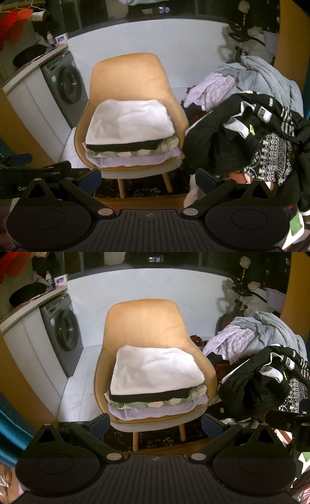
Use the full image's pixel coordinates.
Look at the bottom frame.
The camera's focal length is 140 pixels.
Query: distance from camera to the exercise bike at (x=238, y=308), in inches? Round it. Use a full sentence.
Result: The distance from the camera to the exercise bike at (x=238, y=308) is 54 in.
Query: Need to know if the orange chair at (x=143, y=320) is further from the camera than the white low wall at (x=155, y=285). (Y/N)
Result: N.
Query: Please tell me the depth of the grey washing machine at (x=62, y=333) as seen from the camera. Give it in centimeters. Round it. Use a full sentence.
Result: In this image, the depth of the grey washing machine at (x=62, y=333) is roughly 117 cm.
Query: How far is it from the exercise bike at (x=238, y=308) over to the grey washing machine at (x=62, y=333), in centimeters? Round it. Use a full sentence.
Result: The vector from the exercise bike at (x=238, y=308) to the grey washing machine at (x=62, y=333) has a length of 198 cm.
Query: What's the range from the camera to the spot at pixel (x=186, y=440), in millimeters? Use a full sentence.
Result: In camera coordinates, the spot at pixel (x=186, y=440) has a depth of 925 mm.
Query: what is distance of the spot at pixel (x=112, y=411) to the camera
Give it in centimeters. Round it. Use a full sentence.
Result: Looking through the camera, the spot at pixel (x=112, y=411) is about 55 cm away.
